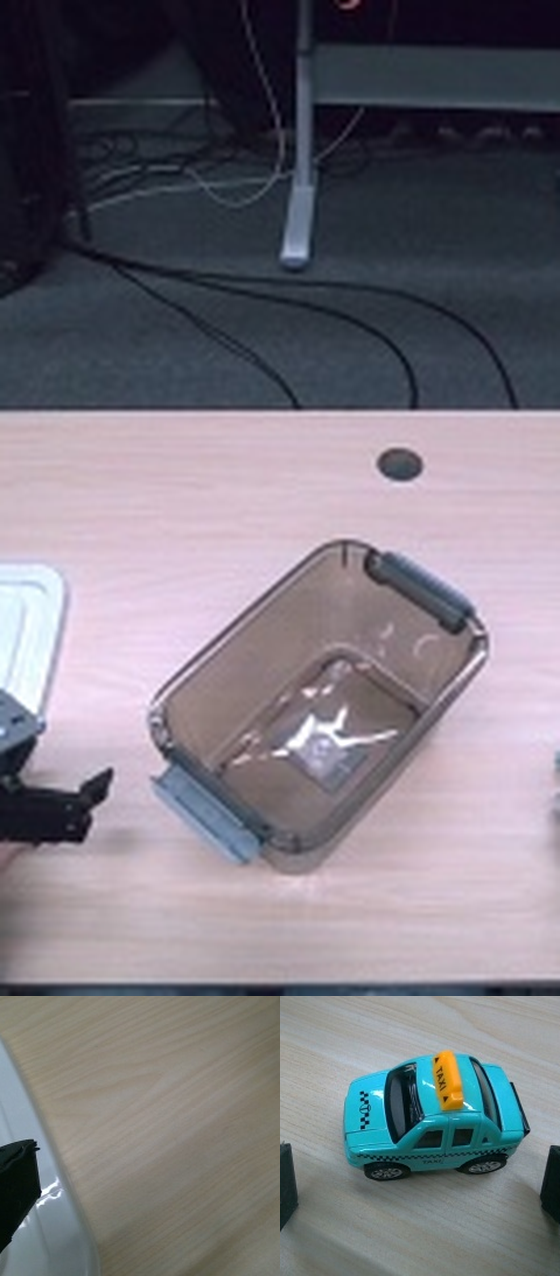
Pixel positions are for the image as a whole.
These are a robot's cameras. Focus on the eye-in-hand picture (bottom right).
(1) How big is the taxi at (434, 1119) along its longest side? Use mm. Roughly is fine. Digits only.
Solution: 62
(2) will need to grip the taxi at (434, 1119), how wide is it
Use mm. Roughly is fine. Digits only.
Solution: 40
(3) So how far away from us is the taxi at (434, 1119) in this picture? Use mm. Roughly is fine. Digits only.
Solution: 76
